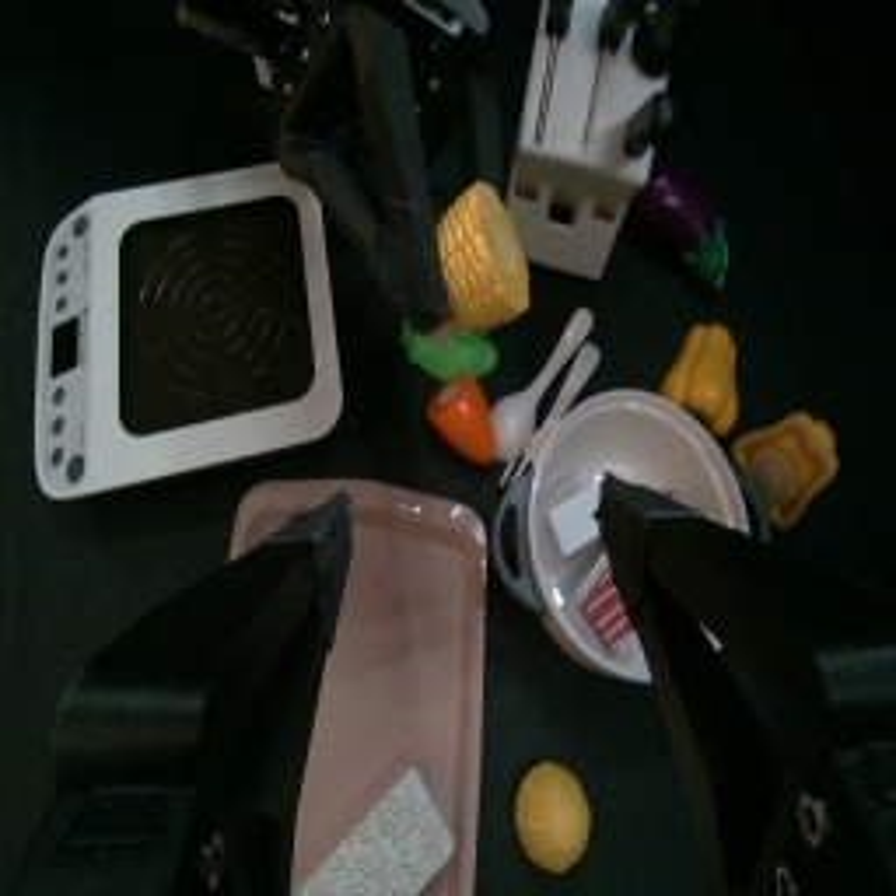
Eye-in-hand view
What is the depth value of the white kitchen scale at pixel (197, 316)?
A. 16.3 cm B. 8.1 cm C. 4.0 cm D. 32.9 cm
D
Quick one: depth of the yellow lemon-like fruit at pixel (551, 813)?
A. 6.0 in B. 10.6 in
B
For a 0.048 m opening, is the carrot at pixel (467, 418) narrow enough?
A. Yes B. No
A
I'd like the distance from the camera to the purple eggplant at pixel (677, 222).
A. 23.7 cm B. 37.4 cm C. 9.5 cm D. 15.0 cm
B
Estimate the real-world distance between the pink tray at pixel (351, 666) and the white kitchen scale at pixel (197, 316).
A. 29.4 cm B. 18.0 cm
B
